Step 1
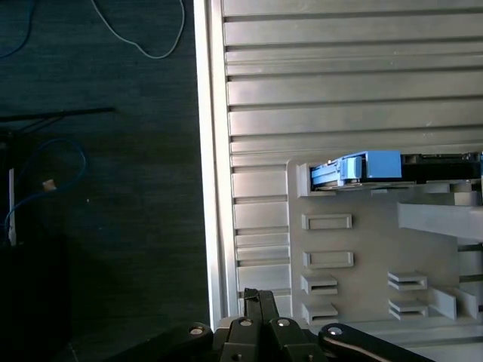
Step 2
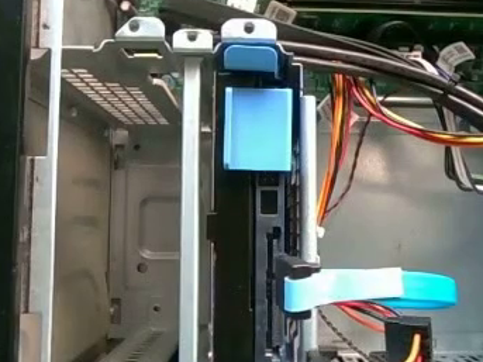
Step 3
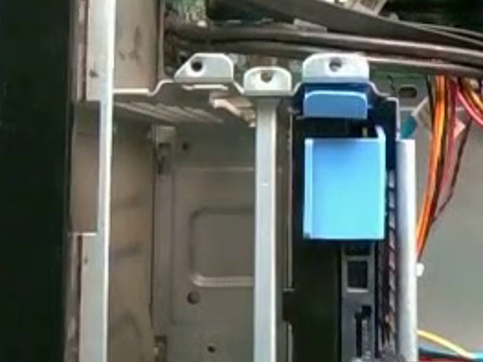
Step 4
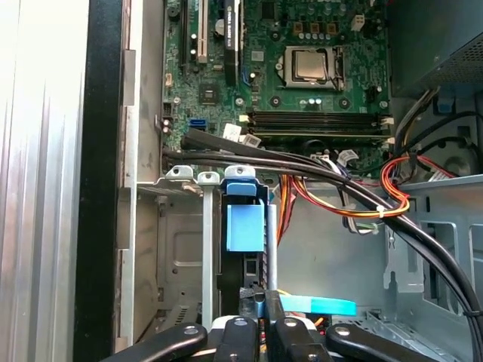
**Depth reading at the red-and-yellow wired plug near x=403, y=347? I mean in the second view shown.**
178 mm

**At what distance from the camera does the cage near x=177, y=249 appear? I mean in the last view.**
316 mm

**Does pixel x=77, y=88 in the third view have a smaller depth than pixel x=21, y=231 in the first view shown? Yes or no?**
yes

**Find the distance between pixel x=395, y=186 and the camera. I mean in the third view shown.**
195 mm

